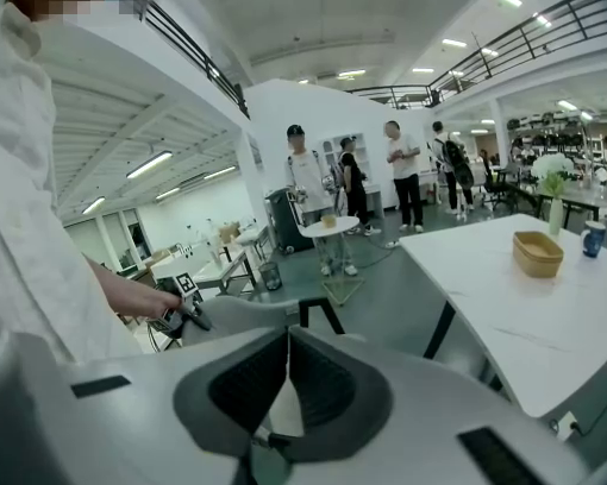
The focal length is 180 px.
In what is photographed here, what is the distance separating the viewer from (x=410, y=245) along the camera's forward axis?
62.7 centimetres

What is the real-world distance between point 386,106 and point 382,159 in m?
1.36

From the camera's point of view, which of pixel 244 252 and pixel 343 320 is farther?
pixel 244 252

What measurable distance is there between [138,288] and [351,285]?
5.585ft

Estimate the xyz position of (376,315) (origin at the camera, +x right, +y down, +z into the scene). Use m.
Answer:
(0.567, 0.563, 1.290)

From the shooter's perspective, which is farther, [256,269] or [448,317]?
[256,269]

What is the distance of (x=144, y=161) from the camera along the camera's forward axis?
2.71 meters

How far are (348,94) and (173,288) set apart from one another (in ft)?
15.49

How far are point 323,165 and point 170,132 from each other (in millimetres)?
2635

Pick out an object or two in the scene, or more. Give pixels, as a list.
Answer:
- table (526, 302)
- basket (536, 251)

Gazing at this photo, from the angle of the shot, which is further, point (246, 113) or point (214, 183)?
point (214, 183)

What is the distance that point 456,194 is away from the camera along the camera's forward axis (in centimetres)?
270.3

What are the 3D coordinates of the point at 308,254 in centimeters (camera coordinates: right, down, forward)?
(8.5, 19.6, 278.6)

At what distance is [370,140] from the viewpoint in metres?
3.57

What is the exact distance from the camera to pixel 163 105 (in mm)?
1408

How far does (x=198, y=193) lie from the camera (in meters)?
4.47

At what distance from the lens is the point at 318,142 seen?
11.614ft

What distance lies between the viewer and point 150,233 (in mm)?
4410
